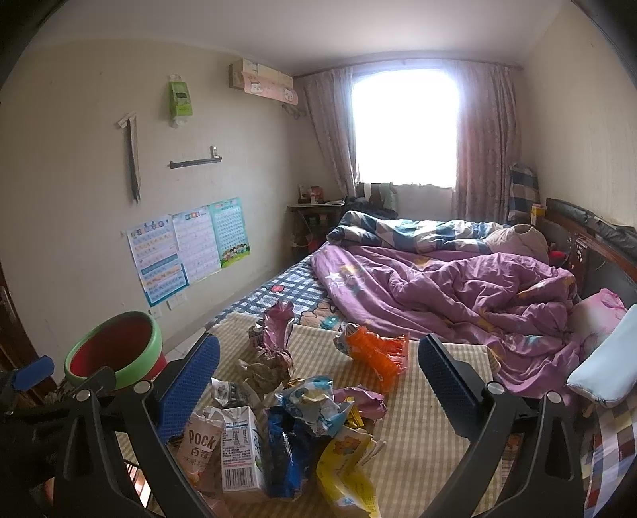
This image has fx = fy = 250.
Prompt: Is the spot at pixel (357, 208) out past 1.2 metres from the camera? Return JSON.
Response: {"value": true}

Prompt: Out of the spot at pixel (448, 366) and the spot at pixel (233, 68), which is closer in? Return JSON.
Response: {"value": "spot at pixel (448, 366)"}

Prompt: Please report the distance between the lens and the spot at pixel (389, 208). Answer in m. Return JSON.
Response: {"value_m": 2.68}

